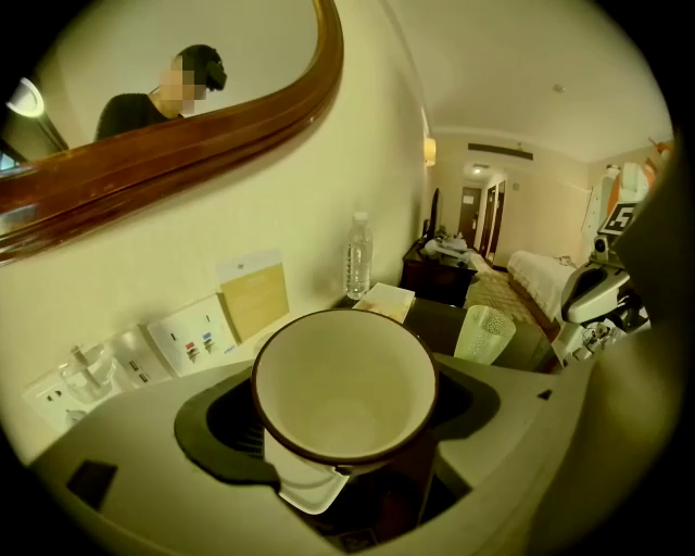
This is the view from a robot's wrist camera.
[request] For this image, determine the depth of pixel (463, 152). Use m.
[reply] Around 2.482m
[request] What's the length of the vector from pixel (191, 276) to pixel (484, 214)? Use m.
[reply] Around 5.035m
[request] Camera-to-pixel (232, 244) range? Use m.
[reply] Around 0.180m
[request] Tell me how far into the scene pixel (242, 285) sits, measured from the camera. Use m.
[reply] Around 0.201m
[request] Check whether the distance from the camera to pixel (484, 214) exceeds 6m.
[reply] No
[request] I want to know how far pixel (432, 339) is from the camera. Use m.
[reply] Around 0.299m
